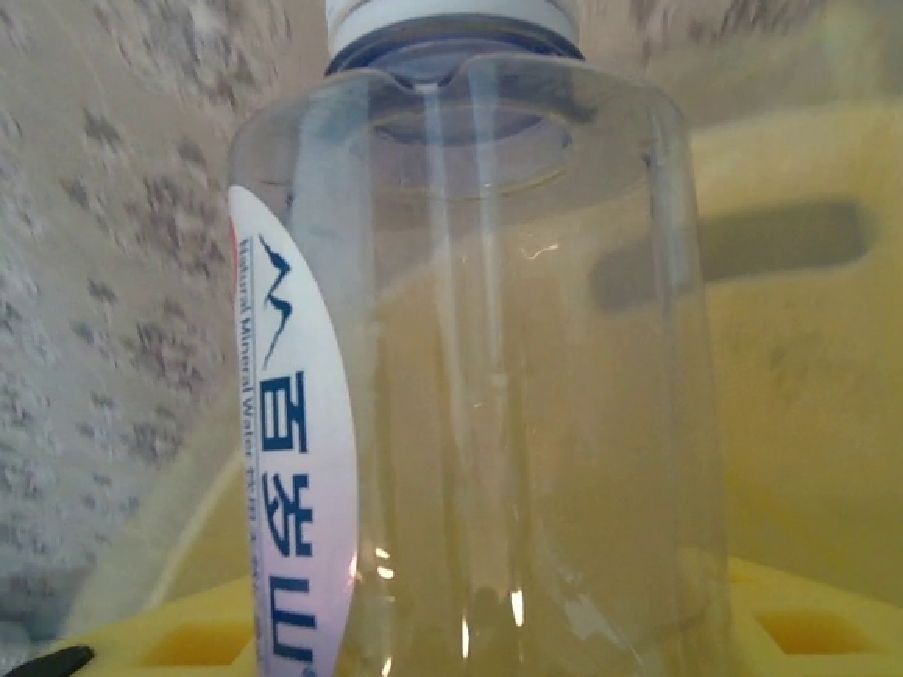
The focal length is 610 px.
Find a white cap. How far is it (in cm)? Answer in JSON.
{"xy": [365, 2], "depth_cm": 7.3}
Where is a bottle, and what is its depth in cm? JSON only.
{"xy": [484, 478], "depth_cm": 6.0}
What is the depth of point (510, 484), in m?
0.060
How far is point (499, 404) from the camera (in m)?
0.062
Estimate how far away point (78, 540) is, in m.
0.451
